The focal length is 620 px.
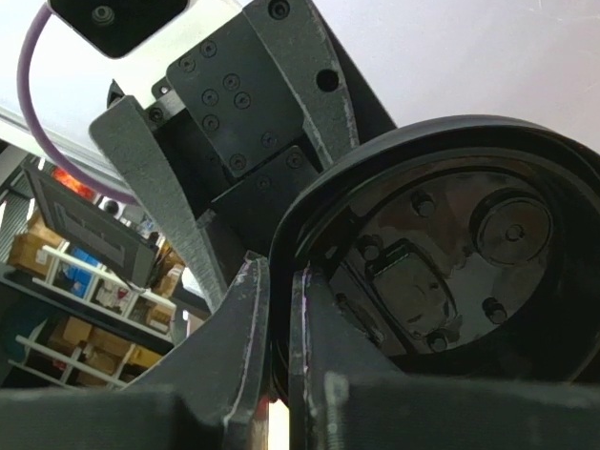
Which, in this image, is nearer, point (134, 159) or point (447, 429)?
point (447, 429)

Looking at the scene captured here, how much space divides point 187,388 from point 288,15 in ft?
0.534

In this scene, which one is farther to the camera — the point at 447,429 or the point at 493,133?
the point at 493,133

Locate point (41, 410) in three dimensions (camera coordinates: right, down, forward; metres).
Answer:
(-0.014, 0.010, 0.033)

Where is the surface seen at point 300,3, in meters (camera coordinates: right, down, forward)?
(0.000, -0.076, 0.208)

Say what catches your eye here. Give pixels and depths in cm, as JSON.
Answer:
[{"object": "round black lid", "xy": [481, 244], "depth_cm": 15.5}]

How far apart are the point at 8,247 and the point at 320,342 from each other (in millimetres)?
5064

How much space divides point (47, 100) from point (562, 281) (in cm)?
81.5

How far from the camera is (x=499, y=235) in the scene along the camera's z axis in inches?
6.07

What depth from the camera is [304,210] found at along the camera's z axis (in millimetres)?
136

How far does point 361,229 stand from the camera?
0.492ft

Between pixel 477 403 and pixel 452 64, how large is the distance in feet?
2.448

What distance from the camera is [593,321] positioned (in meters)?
0.153

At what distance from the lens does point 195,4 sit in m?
0.237

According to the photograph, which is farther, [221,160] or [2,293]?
[2,293]

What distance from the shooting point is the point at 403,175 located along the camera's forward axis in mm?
139

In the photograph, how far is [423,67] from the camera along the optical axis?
2.433 feet

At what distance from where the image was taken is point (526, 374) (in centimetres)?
16.2
